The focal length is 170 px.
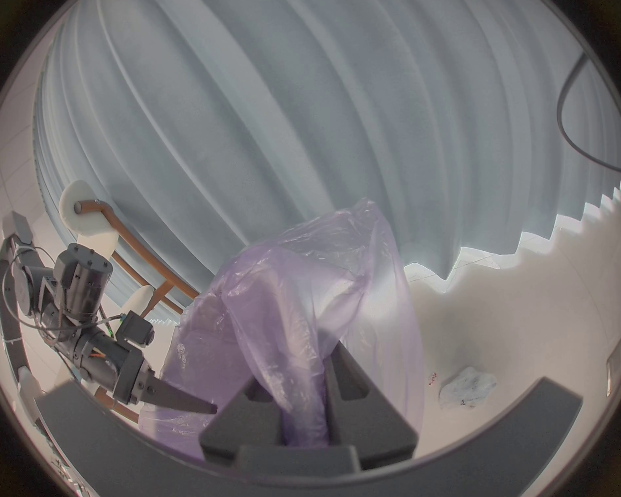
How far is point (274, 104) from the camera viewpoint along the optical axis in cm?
21.3

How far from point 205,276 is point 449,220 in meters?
0.674

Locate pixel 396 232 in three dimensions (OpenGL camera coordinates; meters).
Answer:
(0.233, 0.044, -0.430)

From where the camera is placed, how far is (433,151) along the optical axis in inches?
9.19

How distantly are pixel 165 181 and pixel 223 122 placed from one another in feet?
0.717

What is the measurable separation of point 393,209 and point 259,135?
34.6cm

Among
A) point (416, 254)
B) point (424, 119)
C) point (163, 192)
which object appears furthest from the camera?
point (416, 254)

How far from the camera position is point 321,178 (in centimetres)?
29.2

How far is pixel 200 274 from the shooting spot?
47.2 cm

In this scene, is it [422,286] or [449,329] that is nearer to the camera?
[449,329]

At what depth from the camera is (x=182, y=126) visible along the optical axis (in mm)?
248

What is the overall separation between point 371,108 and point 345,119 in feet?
0.173

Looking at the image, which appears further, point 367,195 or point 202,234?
point 202,234

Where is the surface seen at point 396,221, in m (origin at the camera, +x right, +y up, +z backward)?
(0.218, 0.068, -0.404)

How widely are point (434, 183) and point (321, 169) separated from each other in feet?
0.726

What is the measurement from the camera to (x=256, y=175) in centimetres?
34.8

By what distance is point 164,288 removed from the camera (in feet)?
1.296

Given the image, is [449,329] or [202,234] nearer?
[449,329]

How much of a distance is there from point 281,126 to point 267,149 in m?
0.094

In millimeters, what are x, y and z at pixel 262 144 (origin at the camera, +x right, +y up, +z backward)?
(-100, 217, -318)

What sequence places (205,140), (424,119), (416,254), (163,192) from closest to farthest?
(424,119), (205,140), (163,192), (416,254)

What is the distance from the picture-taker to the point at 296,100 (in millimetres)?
225

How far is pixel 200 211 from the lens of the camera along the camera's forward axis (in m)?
0.392
